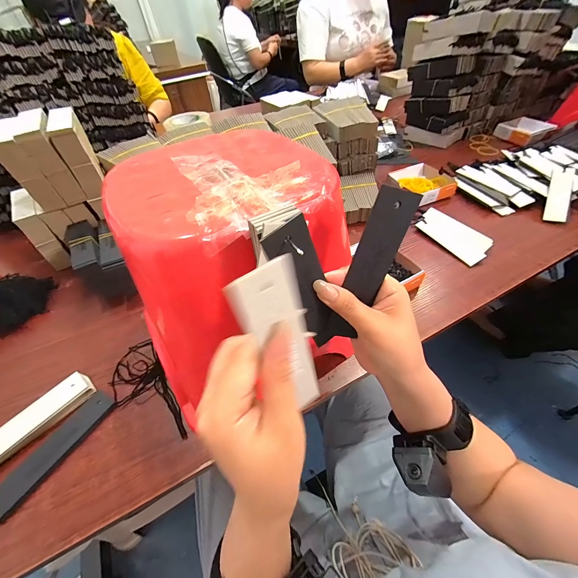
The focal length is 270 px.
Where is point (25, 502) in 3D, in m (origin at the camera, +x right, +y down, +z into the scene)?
(-0.255, 0.206, 0.259)

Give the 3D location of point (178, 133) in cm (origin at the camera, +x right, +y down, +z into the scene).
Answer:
(-22.7, -31.8, 55.0)

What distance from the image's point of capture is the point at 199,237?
0.18 m

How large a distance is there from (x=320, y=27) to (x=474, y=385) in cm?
172.2

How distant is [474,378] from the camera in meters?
1.01

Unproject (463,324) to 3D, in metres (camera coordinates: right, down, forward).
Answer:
(0.723, 0.148, 1.113)

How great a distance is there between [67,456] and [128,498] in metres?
0.09

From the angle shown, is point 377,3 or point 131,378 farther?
point 377,3

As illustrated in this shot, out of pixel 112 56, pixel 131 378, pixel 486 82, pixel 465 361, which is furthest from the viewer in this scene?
pixel 465 361

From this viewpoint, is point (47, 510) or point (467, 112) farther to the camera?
point (467, 112)

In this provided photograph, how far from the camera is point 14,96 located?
1.629 feet

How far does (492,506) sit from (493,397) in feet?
3.05

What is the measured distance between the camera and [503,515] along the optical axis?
24.4 cm

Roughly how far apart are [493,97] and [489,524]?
39.84 inches

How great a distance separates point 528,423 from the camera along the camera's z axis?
0.92m

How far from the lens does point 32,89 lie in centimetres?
50.2

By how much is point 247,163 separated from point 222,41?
2.45 meters

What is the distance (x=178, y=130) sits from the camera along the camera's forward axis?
0.55 m

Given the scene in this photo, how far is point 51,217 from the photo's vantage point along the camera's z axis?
450mm

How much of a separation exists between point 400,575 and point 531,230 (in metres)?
0.59

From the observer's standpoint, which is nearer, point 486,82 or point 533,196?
point 533,196

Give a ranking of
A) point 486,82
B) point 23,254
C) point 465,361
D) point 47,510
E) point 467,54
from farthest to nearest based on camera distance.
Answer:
1. point 465,361
2. point 486,82
3. point 467,54
4. point 23,254
5. point 47,510

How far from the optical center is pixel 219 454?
141mm
